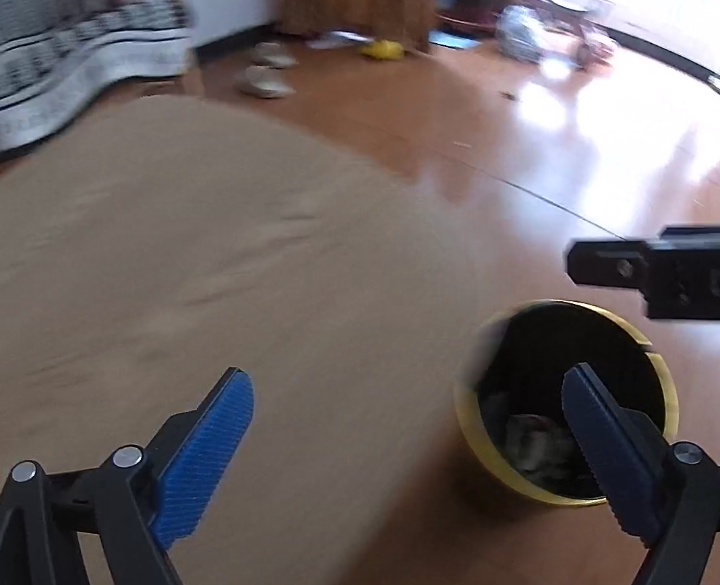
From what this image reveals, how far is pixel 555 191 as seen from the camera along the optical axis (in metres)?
0.99

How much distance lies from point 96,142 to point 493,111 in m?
1.28

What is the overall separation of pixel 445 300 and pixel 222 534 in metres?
0.16

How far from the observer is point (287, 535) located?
14.8cm

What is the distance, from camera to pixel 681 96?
1.58m

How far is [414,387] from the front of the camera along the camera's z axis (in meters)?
0.19

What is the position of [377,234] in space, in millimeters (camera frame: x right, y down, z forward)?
(11, -36, 256)

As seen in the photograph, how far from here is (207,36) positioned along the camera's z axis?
164.3 centimetres

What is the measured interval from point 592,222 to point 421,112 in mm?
670

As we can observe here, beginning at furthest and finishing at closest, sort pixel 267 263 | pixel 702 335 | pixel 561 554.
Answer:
pixel 702 335 → pixel 561 554 → pixel 267 263

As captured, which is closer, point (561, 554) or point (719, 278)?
point (719, 278)

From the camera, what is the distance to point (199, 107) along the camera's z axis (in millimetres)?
394

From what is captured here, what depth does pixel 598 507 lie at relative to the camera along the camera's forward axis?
499 mm

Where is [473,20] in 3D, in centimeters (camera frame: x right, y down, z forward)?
(59.4, -148.5, 185.5)

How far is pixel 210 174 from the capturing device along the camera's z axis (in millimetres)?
306

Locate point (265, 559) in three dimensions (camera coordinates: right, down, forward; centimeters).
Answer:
(-4.1, 10.9, 14.1)

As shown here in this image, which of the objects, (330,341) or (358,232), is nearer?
(330,341)

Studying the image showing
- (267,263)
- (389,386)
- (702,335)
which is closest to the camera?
(389,386)

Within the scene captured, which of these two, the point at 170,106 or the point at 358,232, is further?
the point at 170,106

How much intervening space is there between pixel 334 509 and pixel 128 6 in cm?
119.7

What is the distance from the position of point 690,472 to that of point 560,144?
133.2 cm

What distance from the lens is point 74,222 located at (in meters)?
0.28

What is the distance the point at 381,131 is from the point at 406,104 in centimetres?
21.9
